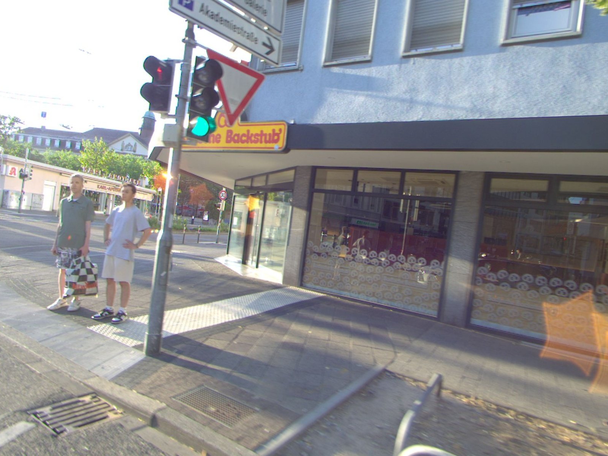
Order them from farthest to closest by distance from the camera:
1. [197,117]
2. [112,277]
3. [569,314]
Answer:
[569,314], [112,277], [197,117]

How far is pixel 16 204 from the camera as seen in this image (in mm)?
30530

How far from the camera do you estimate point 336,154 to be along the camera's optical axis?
6842 mm

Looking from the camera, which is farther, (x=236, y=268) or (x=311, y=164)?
(x=236, y=268)

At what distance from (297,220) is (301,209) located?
0.25 m

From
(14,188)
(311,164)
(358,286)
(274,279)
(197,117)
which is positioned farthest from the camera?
(14,188)

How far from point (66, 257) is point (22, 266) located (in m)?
3.83

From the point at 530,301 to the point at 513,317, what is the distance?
0.37 metres

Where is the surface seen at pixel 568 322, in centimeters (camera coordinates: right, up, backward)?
(426, -146, -594)

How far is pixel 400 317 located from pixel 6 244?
1116 centimetres

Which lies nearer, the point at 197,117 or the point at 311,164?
the point at 197,117

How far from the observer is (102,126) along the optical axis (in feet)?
72.4

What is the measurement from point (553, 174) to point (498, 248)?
5.31m

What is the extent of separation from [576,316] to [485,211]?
6.99 feet

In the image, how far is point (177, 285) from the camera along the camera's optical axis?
739cm

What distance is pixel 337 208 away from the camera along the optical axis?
1880cm

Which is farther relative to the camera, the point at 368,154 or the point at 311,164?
the point at 311,164

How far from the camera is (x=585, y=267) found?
14.2 metres

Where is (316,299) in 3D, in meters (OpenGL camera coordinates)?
(0.25, -1.38, -7.44)

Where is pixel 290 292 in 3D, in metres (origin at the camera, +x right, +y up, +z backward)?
(-0.29, -1.30, -7.89)

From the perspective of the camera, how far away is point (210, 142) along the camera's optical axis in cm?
408

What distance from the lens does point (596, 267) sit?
13.8m

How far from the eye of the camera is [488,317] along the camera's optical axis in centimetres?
650
